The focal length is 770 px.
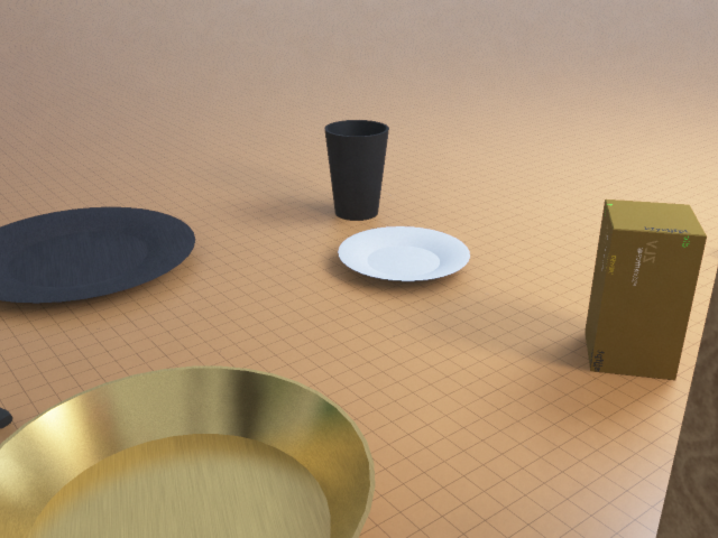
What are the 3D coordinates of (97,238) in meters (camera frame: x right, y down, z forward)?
(-0.303, -0.036, 0.880)

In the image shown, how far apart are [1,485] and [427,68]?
151.7 cm

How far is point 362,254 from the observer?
2.735 ft

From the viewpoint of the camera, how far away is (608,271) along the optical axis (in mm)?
600

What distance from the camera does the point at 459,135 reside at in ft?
4.23

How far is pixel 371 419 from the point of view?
579 mm

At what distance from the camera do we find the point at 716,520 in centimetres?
34.0

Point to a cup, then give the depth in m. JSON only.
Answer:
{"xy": [356, 166], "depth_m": 0.903}

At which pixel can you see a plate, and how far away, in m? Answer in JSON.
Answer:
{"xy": [404, 253], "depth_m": 0.844}

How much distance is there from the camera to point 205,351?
0.67 m

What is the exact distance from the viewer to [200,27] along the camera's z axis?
2409mm

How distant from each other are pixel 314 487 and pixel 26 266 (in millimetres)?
470

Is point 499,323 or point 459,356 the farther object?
point 499,323

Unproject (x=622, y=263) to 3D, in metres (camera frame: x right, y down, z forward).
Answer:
(0.203, -0.004, 0.595)

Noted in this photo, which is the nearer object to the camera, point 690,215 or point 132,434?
point 132,434

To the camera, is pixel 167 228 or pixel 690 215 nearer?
pixel 690 215

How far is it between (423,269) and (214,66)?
47.43 inches

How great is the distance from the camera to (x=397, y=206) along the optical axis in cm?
98.6

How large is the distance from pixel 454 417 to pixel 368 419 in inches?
2.59
